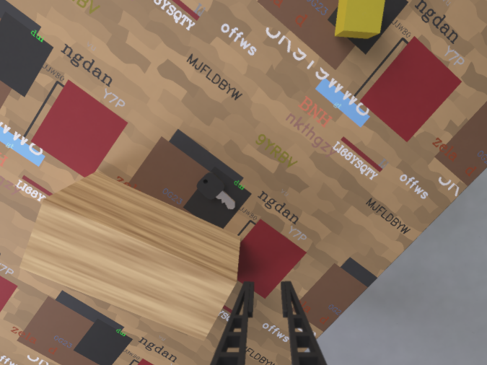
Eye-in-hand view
Gripper pointing at the key with under 3.7 cm of offset from its axis? Answer yes or no.
No
From the gripper's perspective, how far above or below its aim is the cube at column 360, row 14 in centimetres? Digits only. Use signs: + is down.
-14.9
pointing at the point at column 40, row 148: required horizontal and vertical move
Use centimetres. Digits only. Count right and down as positive.
(-18.9, -5.0)
Which one is less far from the gripper tips: the point at column 19, row 209 or the block at column 135, row 253?
block at column 135, row 253
Tell me the sideways distance I'd have to cover to line up with the cube at column 360, row 14. Use centimetres. Digits only. Use signs: + is right.
6.4
